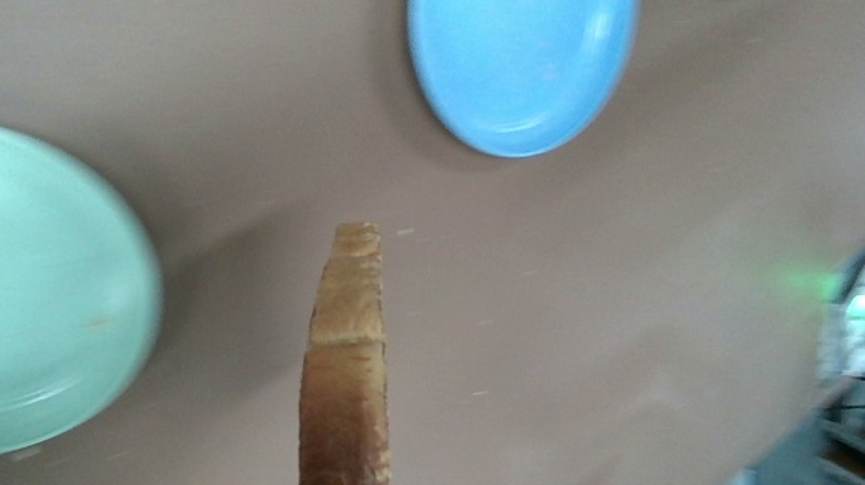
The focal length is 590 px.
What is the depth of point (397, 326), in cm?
49.6
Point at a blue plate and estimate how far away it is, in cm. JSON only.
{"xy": [522, 38], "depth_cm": 43.3}
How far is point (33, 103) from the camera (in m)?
0.332
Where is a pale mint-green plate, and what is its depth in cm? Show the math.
Position in the image: (32, 286)
Endpoints: (30, 137), (30, 445)
Size in the image = 445 - 137 = 308 px
True size ≈ 19.6 cm
Distance = focal length × true size / size in the image = 590 × 19.6 / 308 = 37.5 cm
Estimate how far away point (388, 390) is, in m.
0.517
